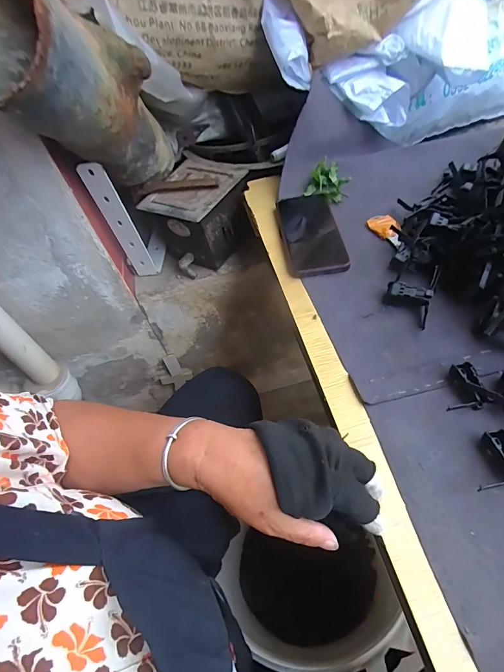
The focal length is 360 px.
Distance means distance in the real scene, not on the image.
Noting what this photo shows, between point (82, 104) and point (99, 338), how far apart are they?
0.39m

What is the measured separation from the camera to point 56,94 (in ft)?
1.23

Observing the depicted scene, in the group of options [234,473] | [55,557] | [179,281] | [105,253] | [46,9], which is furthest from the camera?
[179,281]

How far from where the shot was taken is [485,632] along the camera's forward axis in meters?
0.22

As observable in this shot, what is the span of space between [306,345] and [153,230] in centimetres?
42.2

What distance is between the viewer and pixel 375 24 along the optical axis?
1.915 feet

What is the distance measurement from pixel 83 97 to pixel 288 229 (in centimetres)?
42.1

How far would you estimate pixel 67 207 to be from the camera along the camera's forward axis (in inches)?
20.84

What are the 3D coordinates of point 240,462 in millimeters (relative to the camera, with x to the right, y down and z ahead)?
(-8, 94, 251)

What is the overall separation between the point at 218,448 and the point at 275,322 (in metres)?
0.54

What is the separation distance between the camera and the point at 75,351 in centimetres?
71.4

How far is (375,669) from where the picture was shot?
1.239 feet

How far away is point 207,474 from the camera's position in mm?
252

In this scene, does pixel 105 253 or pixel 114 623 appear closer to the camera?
pixel 114 623

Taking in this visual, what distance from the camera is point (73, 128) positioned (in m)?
0.42

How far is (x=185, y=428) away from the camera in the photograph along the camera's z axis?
0.28 m

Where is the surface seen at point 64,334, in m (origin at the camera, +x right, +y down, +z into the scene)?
(-0.336, 0.008, 0.681)

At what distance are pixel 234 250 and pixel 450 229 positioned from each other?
357mm

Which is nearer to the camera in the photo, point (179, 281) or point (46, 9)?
point (46, 9)

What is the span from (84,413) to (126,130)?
35.0cm

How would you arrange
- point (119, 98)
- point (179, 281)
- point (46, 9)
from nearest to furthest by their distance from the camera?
point (46, 9) < point (119, 98) < point (179, 281)

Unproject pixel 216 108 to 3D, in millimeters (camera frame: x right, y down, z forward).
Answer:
(-56, -370, 684)

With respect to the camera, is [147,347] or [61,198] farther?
[147,347]
